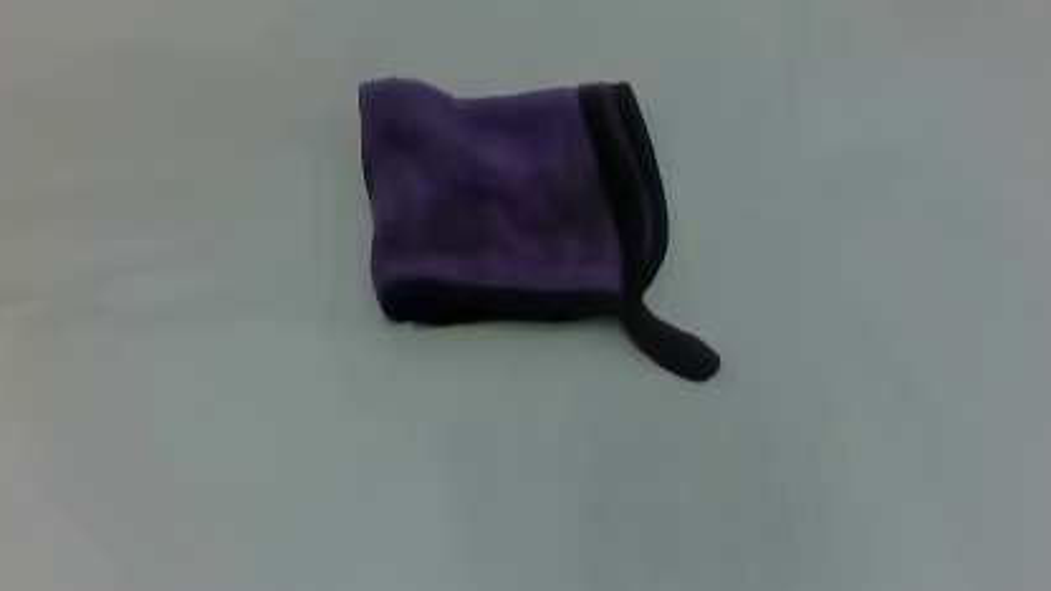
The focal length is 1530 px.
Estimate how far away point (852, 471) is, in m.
0.55
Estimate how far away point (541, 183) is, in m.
0.60
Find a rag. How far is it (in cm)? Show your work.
Position in the image: (504, 203)
Edges: (373, 227), (669, 231)
Size in the image = √((669 - 373)² + (231 - 227)²) = 296 px
True size ≈ 11.3 cm
Distance from the camera = focal length × true size / size in the image = 1530 × 11.3 / 296 = 58.4 cm
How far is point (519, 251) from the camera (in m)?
0.58
